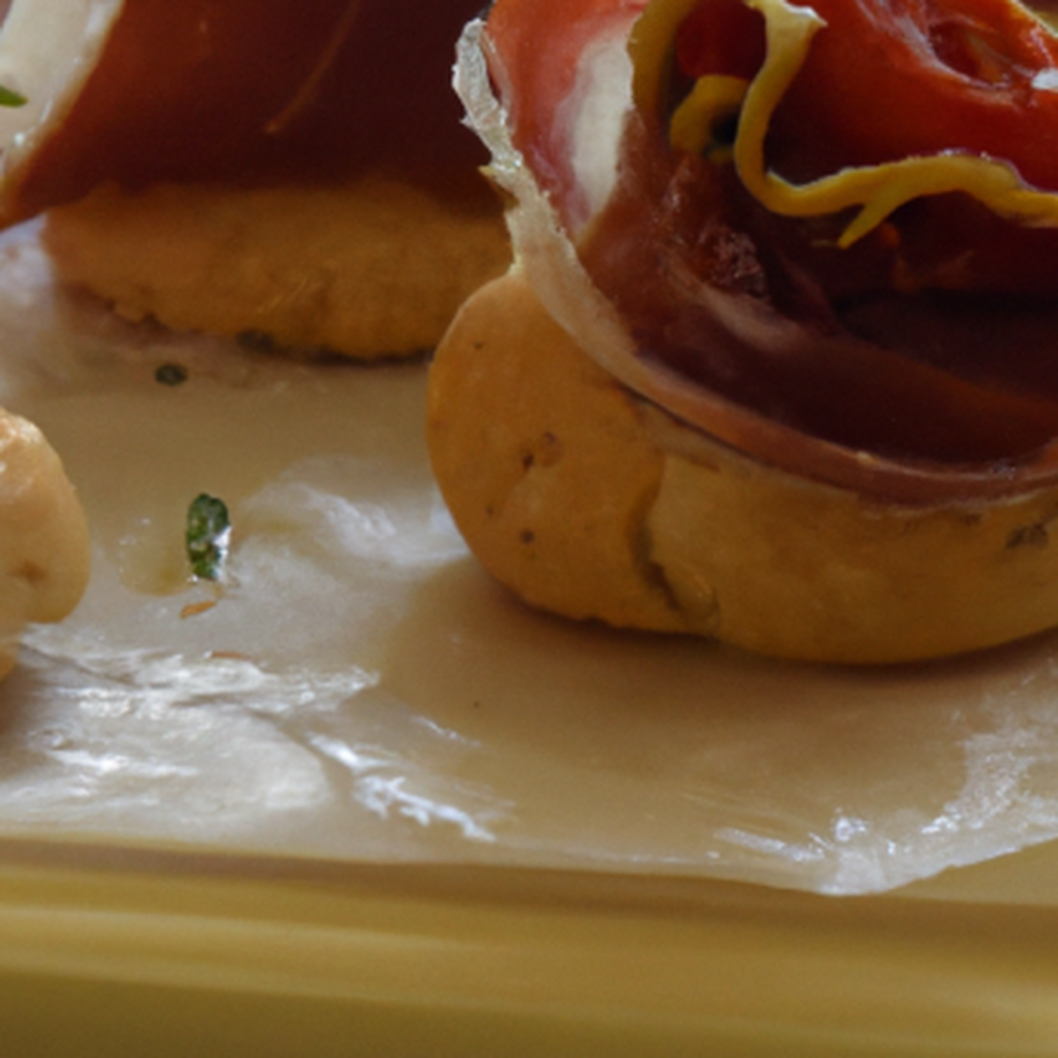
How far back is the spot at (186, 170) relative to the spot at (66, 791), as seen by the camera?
Close to 5.2 cm.

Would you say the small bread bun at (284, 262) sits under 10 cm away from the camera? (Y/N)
N

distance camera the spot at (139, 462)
Around 19.2 cm.

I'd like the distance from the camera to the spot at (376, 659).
16.8 cm or so.

